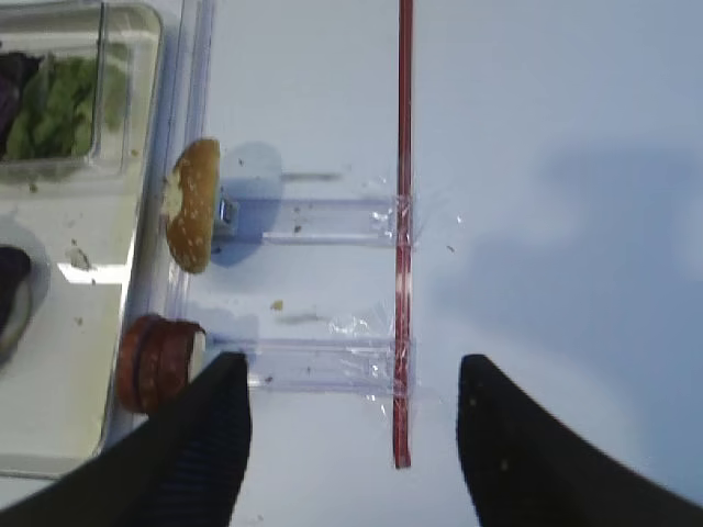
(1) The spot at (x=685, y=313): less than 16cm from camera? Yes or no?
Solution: no
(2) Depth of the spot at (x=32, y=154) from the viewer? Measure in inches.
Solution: 15.9in
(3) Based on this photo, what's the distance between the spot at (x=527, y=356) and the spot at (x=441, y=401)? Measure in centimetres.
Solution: 6.7cm
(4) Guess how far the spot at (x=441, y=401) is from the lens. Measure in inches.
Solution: 14.5in
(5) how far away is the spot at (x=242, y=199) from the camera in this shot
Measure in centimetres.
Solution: 41.0cm
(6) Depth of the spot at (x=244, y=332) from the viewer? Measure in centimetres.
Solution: 38.6cm
